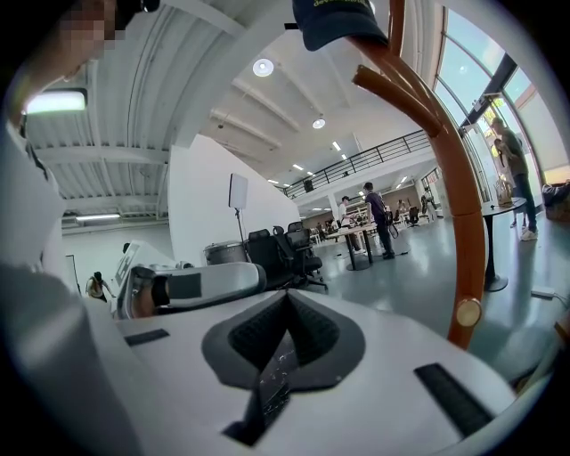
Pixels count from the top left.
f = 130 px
Operator: Estimate the distance from the camera to the spot at (275, 113). Answer in centimeters.
Robot: 488cm
Operator: What is the direct line distance between the spot at (393, 254) and the spot at (256, 108) (centimeters)?
Robot: 669cm
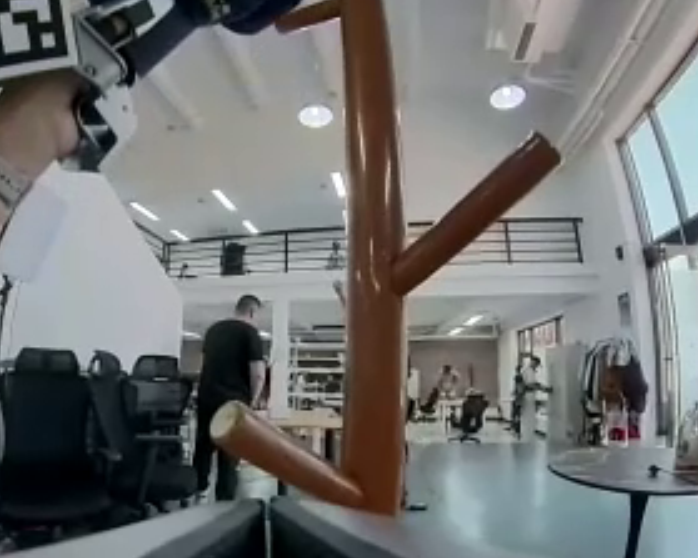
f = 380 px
Operator: Estimate the distance from the camera to the spot at (506, 243). Answer in centimeters.
Robot: 641cm
Operator: What is the direct line distance between the spot at (556, 409) and the spot at (506, 243) (centimeters)?
Robot: 289cm
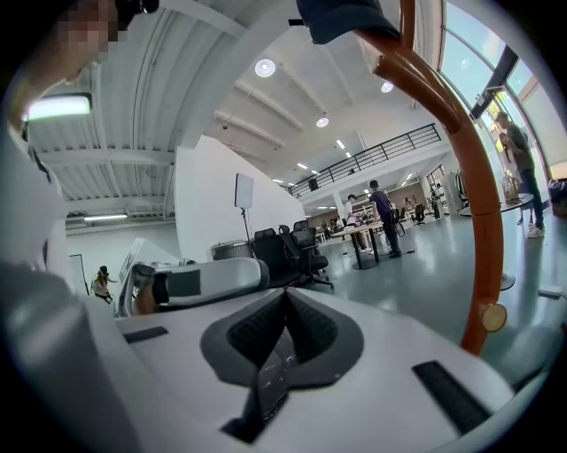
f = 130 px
Operator: Estimate the distance from the camera to the spot at (367, 292). Answer in centimeters.
Robot: 148cm
Operator: What is the direct line distance between the spot at (295, 230) and the spot at (367, 292) (centimeters)?
Robot: 158cm
